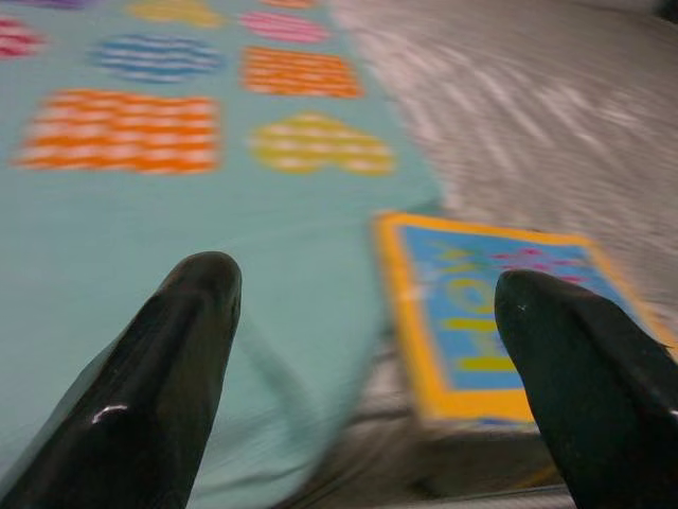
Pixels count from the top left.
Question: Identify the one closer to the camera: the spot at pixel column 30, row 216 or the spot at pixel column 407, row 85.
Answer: spot at pixel column 30, row 216

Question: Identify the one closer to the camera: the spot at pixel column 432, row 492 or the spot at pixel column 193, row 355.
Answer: spot at pixel column 193, row 355

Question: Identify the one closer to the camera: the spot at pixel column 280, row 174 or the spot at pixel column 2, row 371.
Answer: spot at pixel column 2, row 371

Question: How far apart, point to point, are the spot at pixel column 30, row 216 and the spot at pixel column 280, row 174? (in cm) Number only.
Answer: 16.5

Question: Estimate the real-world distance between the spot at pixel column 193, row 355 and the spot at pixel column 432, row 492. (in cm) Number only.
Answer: 20.4

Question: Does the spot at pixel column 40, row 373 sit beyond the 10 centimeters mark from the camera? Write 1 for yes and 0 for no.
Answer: 1

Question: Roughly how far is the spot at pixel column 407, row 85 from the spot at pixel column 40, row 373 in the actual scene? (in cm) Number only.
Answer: 49.5

